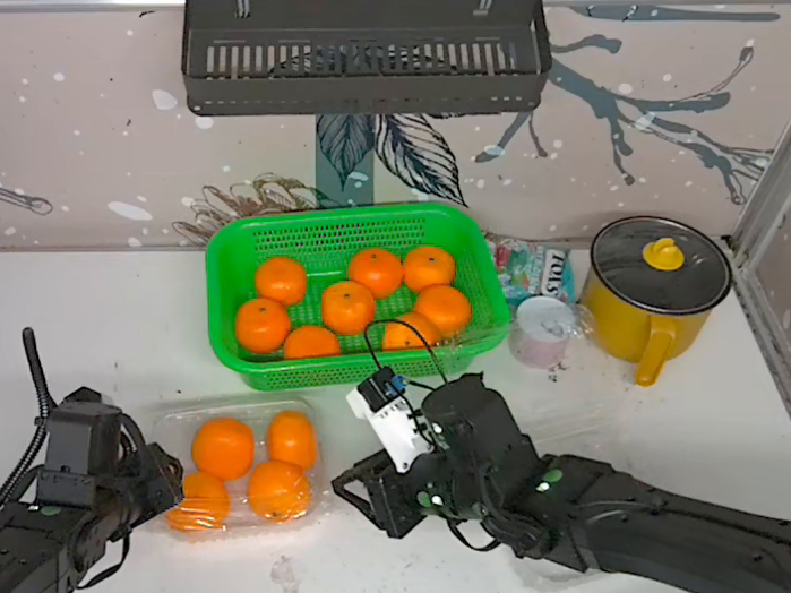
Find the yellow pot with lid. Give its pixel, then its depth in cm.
(653, 281), 102.6 cm
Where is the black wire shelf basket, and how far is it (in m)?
(254, 53), 1.078 m
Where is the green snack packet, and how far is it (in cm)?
(532, 267), 116.0 cm
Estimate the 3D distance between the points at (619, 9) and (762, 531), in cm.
70.5
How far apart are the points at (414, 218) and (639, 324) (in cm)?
33.3
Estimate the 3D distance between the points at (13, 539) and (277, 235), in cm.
63.0
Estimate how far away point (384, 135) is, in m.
1.138
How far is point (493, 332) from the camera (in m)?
1.023
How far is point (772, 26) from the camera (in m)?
0.992
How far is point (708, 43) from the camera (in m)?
1.024
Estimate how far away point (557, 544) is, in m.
0.629
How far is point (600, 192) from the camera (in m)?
1.209
